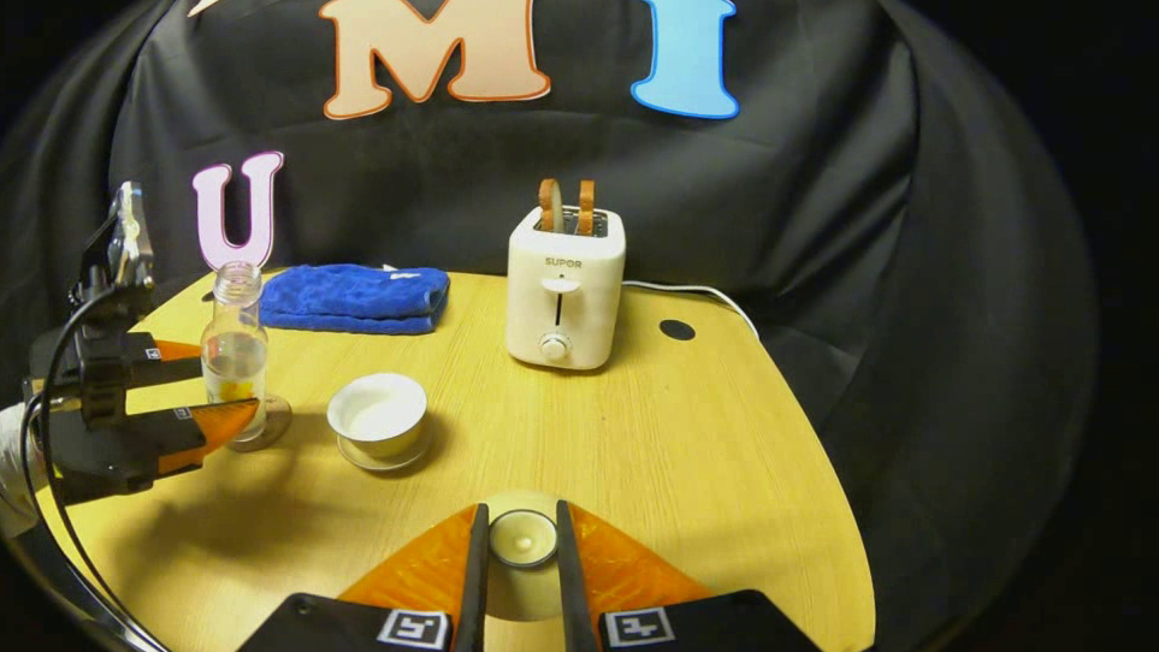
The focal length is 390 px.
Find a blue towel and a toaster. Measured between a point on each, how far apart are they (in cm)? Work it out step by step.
Blue towel: at (339, 297), depth ≈ 54.6 cm
Toaster: at (565, 265), depth ≈ 36.8 cm
Difference in the image plane ≈ 32.7 cm
Depth difference = 54.6 − 36.8 = 17.8 cm
Straight-line distance = √(difference in the image plane² + depth difference²) = √(32.7² + 17.8²) = 37.2 cm
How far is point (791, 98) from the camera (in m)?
0.354
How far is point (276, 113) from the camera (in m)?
0.467
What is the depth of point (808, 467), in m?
0.293
